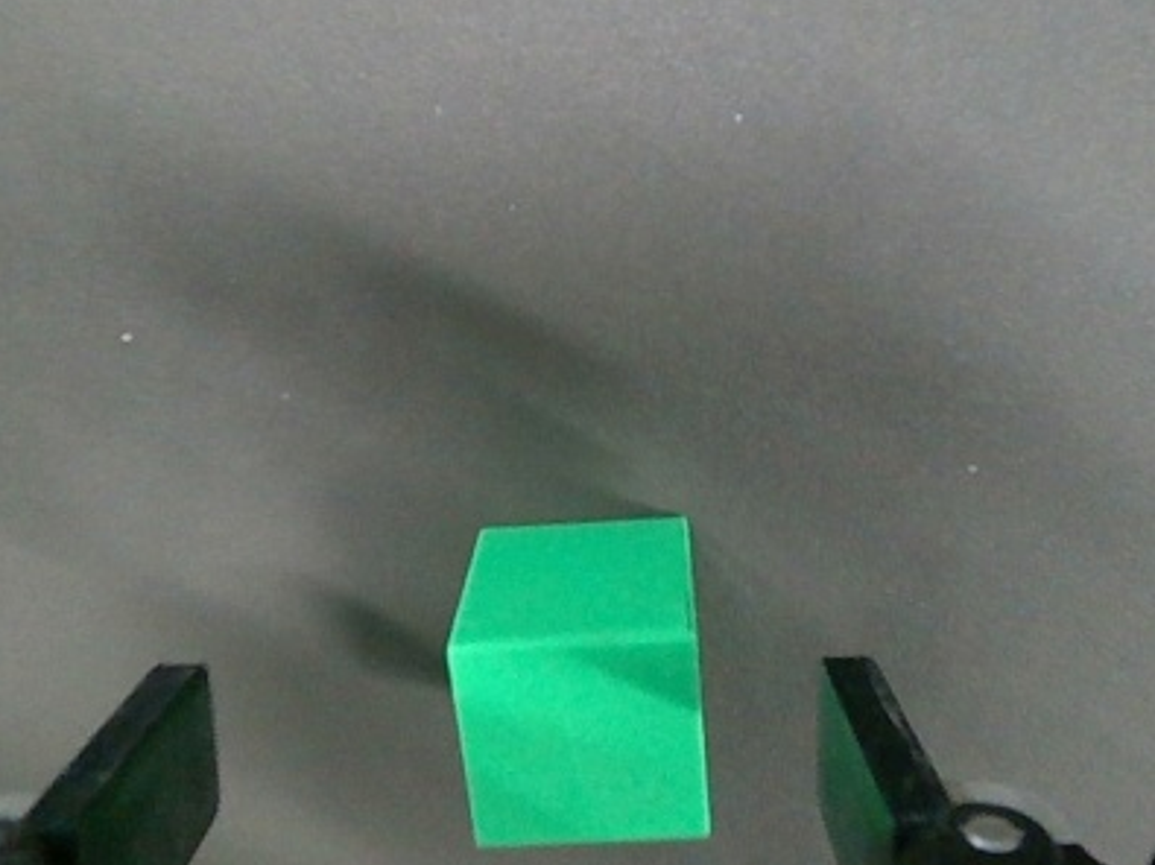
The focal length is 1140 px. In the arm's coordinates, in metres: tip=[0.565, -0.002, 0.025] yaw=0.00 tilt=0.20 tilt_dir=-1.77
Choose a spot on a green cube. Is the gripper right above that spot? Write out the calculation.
Green cube: at (586, 685)
Going straight down, the gripper lands at: (519, 744)
Gap right in the image ≈ 0.010 m
Gap up in the image ≈ 0.011 m
Image right, in the arm's axes = (cos(yaw), sin(yaw)) = (cos(0.00), sin(0.00)) = (1.000, 0.000)
Image up, in the arm's axes = (-sin(yaw), cos(yaw)) = (0.000, 1.000)
Move = gap right × image right + gap up × image up = 0.010 × (1.000, 0.000) + 0.011 × (0.000, 1.000) = (0.010, 0.011) m
Target = tip + move = (0.565, -0.002) + (0.010, 0.011) = (0.575, 0.009) m
Distance to move = √(0.010² + 0.011²) = 0.015 m
Lined up (within 0.02 m)? 0.015 < 0.02, so yes
